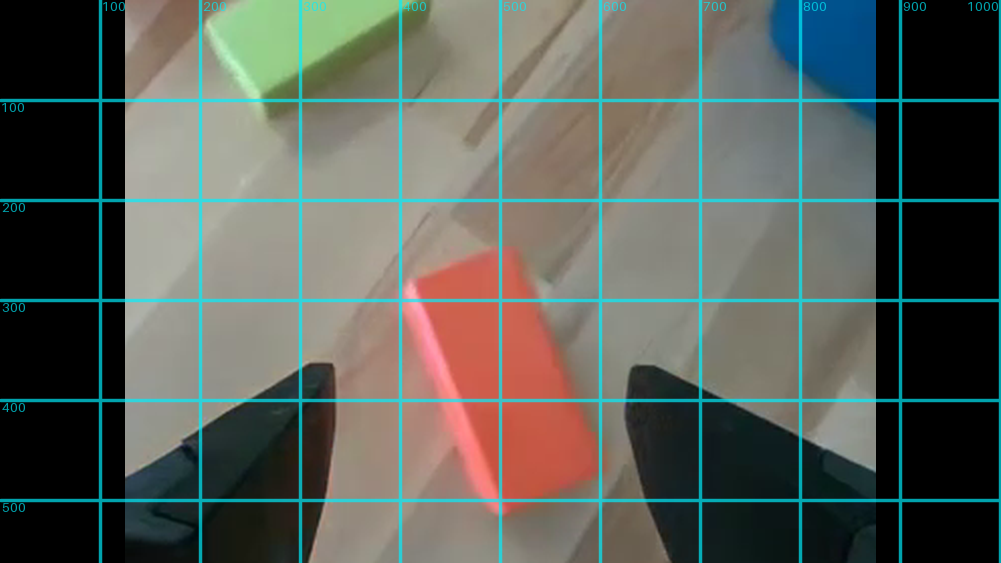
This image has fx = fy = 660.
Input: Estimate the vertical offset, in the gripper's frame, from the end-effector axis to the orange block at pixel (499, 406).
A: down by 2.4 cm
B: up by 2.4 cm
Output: A
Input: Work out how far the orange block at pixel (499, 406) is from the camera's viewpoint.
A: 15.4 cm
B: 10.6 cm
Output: A
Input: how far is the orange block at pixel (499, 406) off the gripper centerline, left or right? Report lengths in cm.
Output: Right by 0.5 cm.
